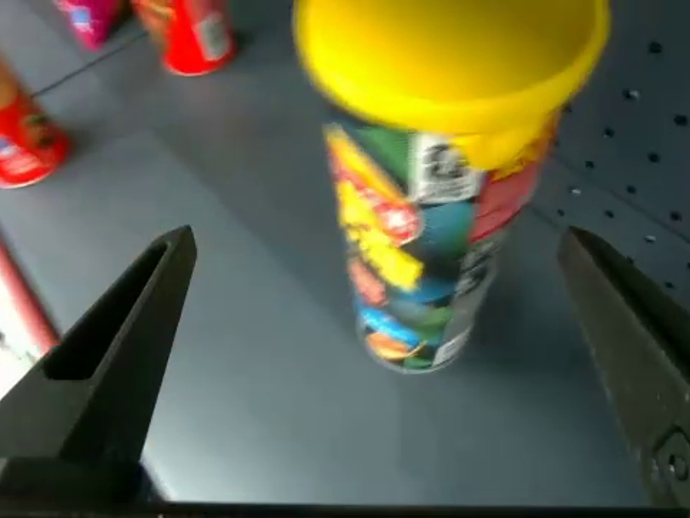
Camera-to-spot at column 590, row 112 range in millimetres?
approx. 259 millimeters
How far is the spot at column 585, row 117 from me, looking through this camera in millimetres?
approx. 263 millimeters
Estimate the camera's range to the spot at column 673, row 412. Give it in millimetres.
approx. 83 millimeters
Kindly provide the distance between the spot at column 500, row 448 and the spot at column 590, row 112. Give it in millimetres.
approx. 189 millimeters
